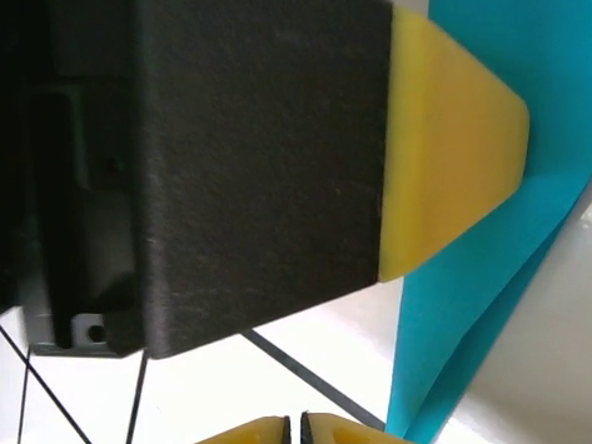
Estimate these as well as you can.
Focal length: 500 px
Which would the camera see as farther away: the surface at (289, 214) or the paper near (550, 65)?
paper near (550, 65)
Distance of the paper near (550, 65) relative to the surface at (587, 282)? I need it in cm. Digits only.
4.0
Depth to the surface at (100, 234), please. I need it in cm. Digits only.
7.7
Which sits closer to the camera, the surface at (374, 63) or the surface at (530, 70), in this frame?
surface at (374, 63)
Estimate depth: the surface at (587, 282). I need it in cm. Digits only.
9.1
